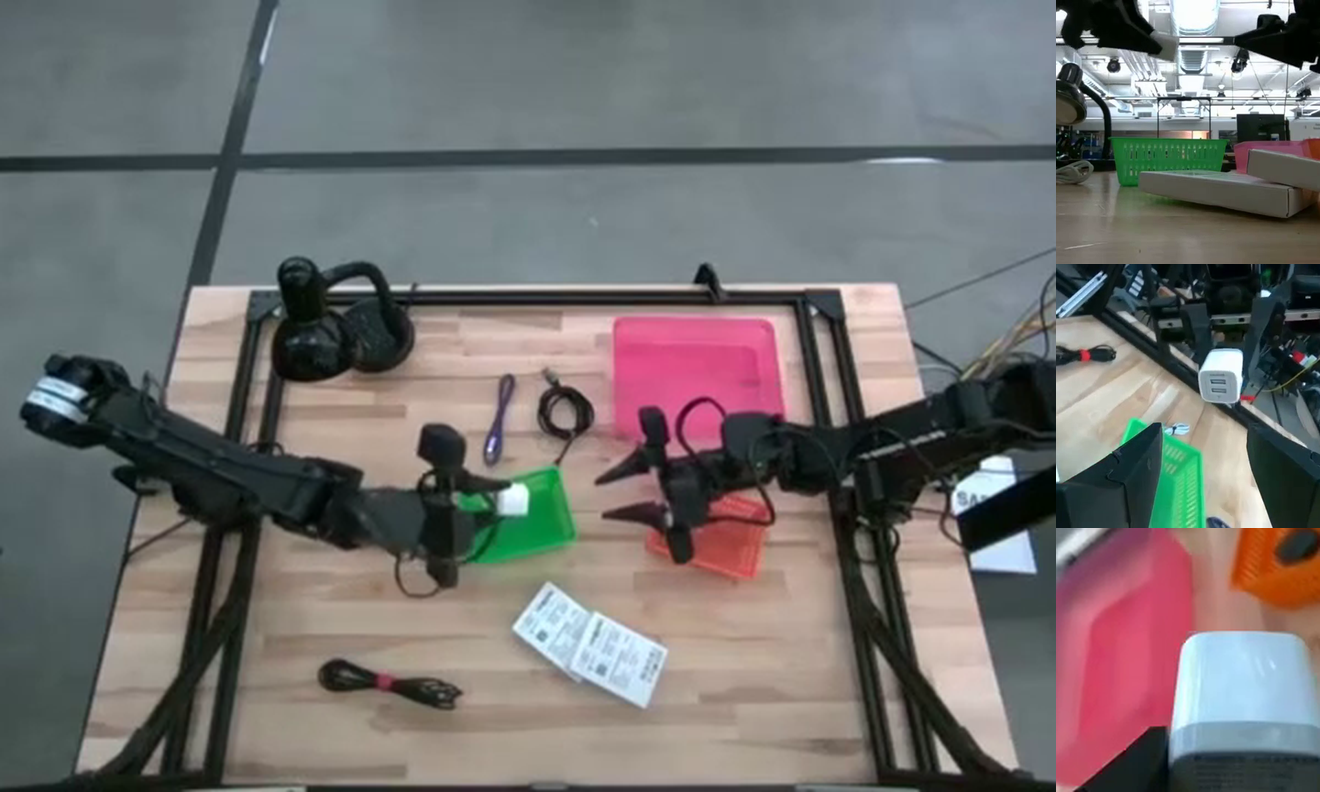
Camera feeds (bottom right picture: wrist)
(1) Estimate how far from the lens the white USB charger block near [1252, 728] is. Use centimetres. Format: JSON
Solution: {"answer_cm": 8.8}
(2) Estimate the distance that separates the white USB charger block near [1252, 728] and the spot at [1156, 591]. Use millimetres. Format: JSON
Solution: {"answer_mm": 351}
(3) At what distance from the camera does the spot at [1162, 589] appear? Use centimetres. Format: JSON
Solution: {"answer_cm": 44.3}
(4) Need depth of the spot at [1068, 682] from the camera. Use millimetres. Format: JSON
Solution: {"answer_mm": 548}
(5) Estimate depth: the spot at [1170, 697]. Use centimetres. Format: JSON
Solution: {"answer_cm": 38.0}
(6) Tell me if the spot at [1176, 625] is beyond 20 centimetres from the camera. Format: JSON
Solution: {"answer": true}
